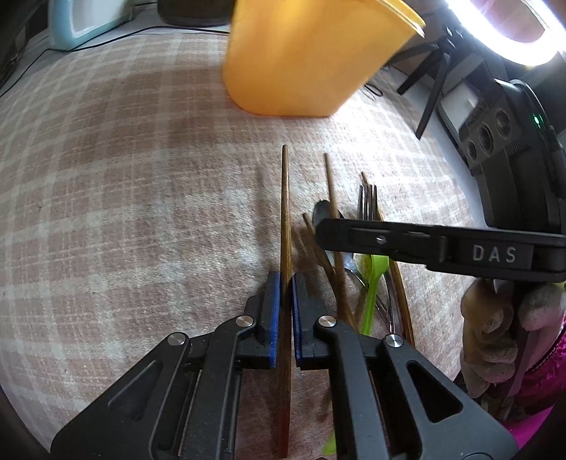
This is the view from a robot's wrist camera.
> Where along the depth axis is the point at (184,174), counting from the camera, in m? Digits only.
0.130
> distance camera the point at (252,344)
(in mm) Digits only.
70
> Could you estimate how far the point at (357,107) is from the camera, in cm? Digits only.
24.3
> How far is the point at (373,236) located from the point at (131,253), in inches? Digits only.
5.3
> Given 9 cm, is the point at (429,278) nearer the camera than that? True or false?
False.
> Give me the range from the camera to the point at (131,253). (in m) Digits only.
0.102
